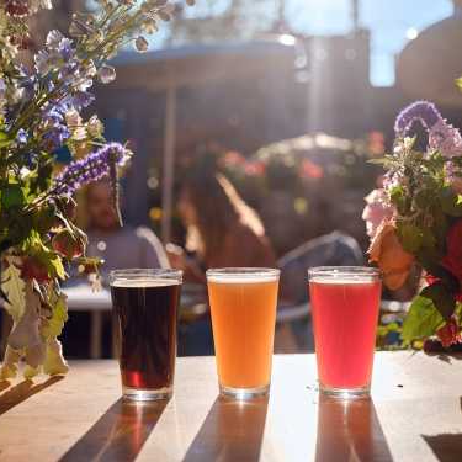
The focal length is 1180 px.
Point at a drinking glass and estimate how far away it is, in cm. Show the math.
Location: (147, 329)
Endpoints: (145, 269), (148, 399)
Span in the image = √((148 − 145)² + (399 − 269)²) = 130 px
True span ≈ 14.6 cm
Distance = focal length × true span ÷ span in the image = 1180 × 14.6 ÷ 130 = 132.5 cm
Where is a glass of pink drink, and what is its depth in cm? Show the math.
Location: (344, 327)
Endpoints: (344, 266), (345, 397)
Span in the image = √((345 − 344)² + (397 − 266)²) = 131 px
True span ≈ 14.7 cm
Distance = focal length × true span ÷ span in the image = 1180 × 14.7 ÷ 131 = 132.4 cm
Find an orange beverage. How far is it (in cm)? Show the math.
Location: (243, 328)
Endpoints: (243, 269), (244, 397)
Span in the image = √((244 − 243)² + (397 − 269)²) = 128 px
True span ≈ 14.5 cm
Distance = focal length × true span ÷ span in the image = 1180 × 14.5 ÷ 128 = 133.7 cm
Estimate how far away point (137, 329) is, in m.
1.322
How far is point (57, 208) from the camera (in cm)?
130.1
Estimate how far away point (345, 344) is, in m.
1.328
